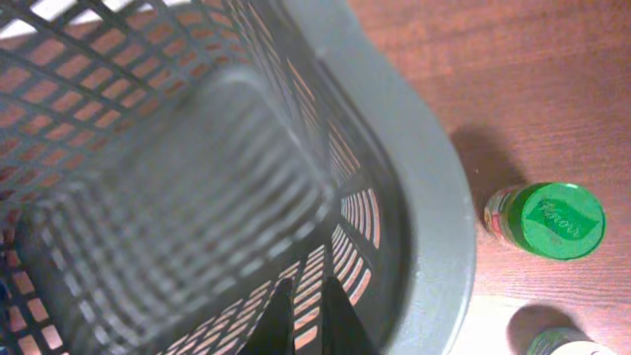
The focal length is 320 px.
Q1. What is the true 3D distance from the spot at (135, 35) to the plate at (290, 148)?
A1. not found

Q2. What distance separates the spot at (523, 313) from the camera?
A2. 0.343 m

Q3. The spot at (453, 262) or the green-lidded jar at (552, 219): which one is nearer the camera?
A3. the spot at (453, 262)

